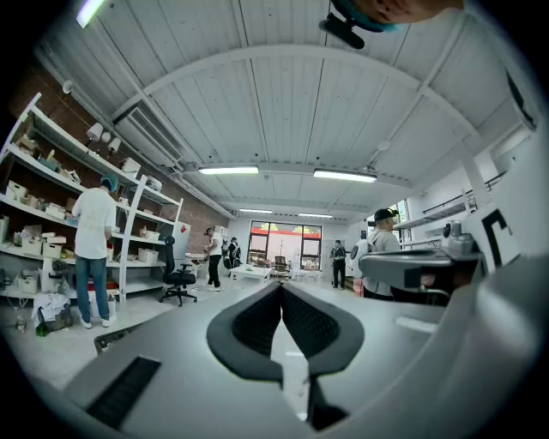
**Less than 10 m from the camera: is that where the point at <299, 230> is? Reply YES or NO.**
YES

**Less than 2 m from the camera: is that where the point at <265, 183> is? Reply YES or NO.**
NO

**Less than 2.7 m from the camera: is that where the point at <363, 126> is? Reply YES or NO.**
YES

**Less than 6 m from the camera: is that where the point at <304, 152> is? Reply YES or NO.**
YES

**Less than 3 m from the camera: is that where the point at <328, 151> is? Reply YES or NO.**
YES

